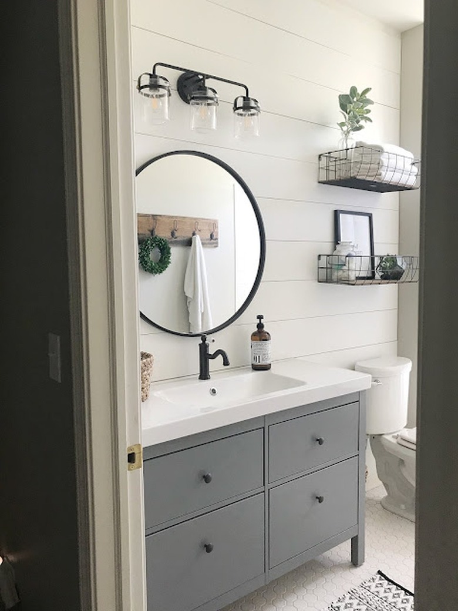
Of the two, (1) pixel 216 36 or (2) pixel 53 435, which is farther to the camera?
(1) pixel 216 36

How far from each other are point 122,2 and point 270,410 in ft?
4.46

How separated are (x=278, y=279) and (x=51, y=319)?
145 centimetres

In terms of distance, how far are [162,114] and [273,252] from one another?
0.85 m

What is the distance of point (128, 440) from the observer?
1189 millimetres

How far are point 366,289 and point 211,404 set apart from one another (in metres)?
1.35

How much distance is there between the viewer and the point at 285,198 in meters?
2.57

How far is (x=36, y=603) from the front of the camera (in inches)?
60.4

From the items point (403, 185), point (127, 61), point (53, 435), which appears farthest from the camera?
point (403, 185)

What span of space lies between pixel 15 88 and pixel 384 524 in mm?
2594

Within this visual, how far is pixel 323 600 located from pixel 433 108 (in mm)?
2210

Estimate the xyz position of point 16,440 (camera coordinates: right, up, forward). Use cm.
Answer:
(-66, -42, 165)

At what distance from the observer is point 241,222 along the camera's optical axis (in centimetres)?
242

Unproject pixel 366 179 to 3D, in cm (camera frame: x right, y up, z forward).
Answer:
(67, 62, 262)

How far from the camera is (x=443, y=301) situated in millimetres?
457

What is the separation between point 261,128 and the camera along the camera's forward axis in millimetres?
2453

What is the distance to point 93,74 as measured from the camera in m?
1.05

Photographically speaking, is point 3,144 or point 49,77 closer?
point 49,77

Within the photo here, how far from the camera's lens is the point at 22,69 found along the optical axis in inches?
54.4

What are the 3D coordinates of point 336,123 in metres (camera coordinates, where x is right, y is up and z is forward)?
(0.56, 0.95, 2.78)

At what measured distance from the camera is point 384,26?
296 centimetres

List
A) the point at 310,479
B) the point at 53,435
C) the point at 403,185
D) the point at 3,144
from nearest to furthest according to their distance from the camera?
the point at 53,435 < the point at 3,144 < the point at 310,479 < the point at 403,185
